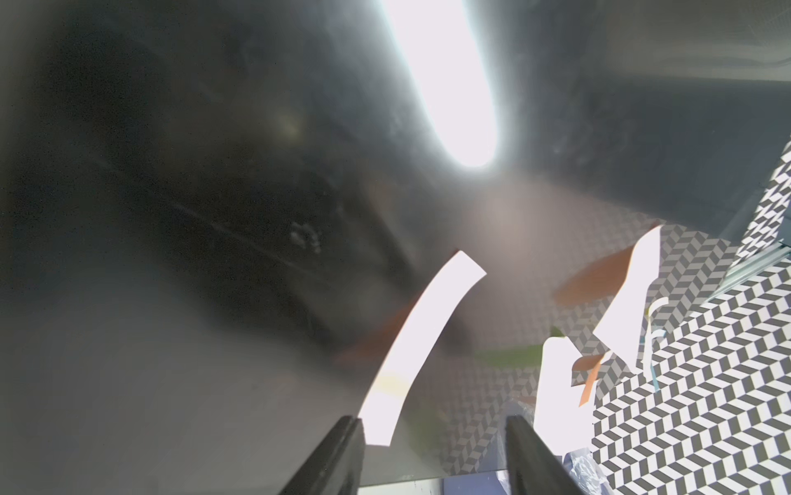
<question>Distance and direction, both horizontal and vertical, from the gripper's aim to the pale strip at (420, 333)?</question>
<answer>About 0.002 m right and 0.011 m up.</answer>
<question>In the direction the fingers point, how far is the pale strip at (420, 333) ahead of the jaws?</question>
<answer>Looks like 0.028 m.</answer>
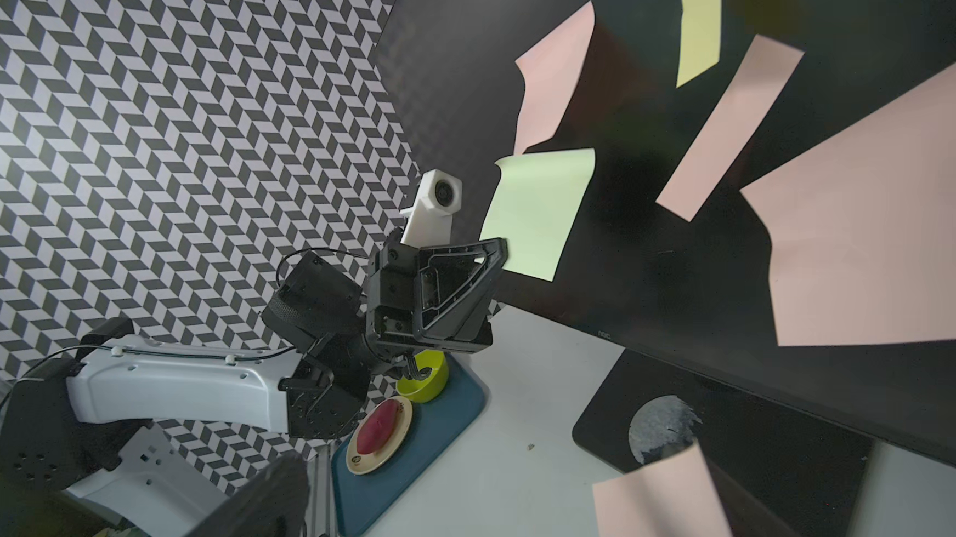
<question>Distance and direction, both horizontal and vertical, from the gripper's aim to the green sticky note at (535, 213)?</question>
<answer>About 0.047 m right and 0.003 m up.</answer>
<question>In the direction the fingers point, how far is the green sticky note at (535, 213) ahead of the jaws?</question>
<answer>Looks like 0.162 m.</answer>
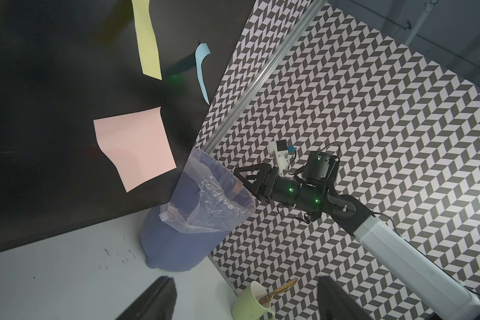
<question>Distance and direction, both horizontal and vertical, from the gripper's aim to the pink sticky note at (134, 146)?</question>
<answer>About 0.112 m left and 0.018 m up.</answer>
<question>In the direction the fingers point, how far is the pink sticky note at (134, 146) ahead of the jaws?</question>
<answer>Looks like 0.138 m.</answer>
